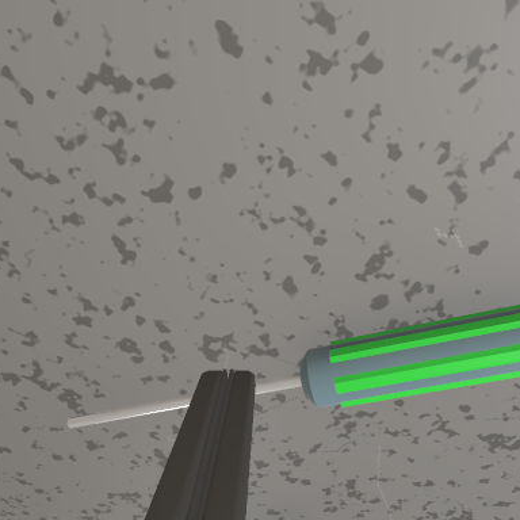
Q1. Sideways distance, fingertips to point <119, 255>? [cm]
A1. left: 3.5 cm

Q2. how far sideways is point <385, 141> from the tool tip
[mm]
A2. right: 37 mm

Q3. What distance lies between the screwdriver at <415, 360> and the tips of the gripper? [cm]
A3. 5.1 cm

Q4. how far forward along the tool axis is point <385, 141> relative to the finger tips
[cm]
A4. 3.0 cm

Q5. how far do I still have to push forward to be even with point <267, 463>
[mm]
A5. 34 mm

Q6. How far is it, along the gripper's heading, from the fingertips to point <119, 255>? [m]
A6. 0.032 m

